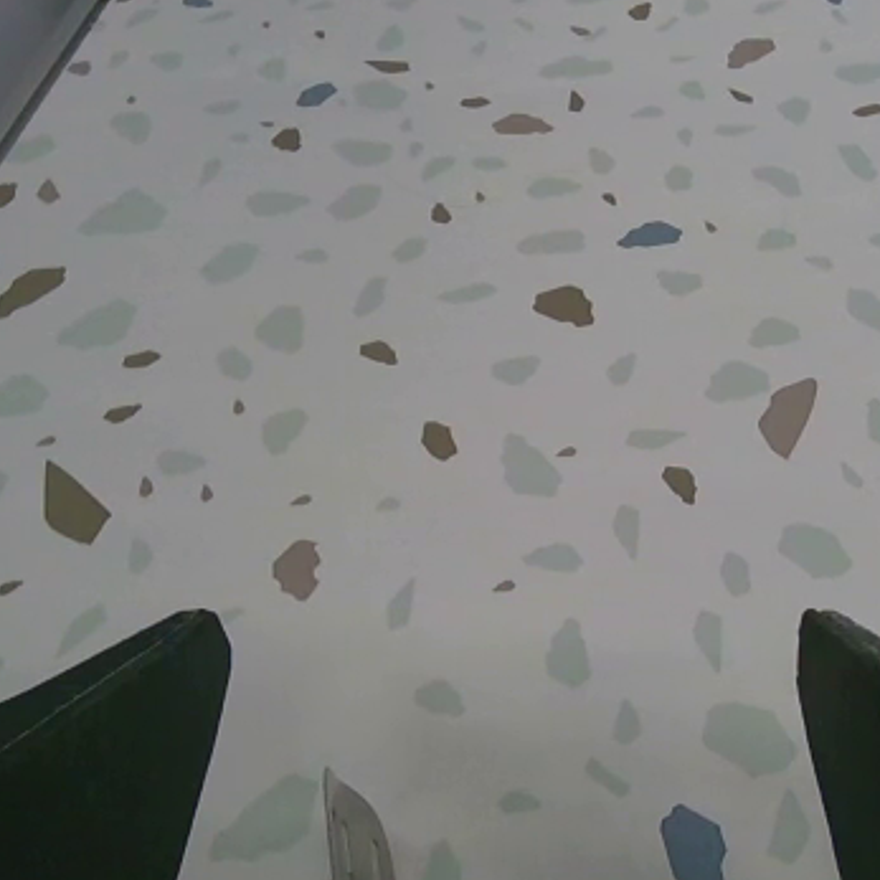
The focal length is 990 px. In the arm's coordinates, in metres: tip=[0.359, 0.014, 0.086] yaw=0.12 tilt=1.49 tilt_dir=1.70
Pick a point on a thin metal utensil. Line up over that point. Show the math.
Thin metal utensil: pixel (358, 848)
Where the gripper would land: (556, 805)
Error right in the picture ≈ -0.041 m
Error up in the picture ≈ -0.008 m
Picture right, in the arm's axes = (cos(yaw), sin(yaw)) = (cos(0.12), sin(0.12)) = (0.993, 0.120)
Picture up, in the arm's axes = (-sin(yaw), cos(yaw)) = (-0.120, 0.993)
Move = error right × picture right + error up × picture up = -0.041 × (0.993, 0.120) + (-0.008) × (-0.120, 0.993) = (-0.040, -0.013) m
Target = tip + move = (0.359, 0.014) + (-0.040, -0.013) = (0.319, 0.001) m
Distance to move = √((-0.040)² + (-0.013)²) = 0.042 m
Already lined up (within 0.02 m)? 0.042 ≥ 0.02, so no
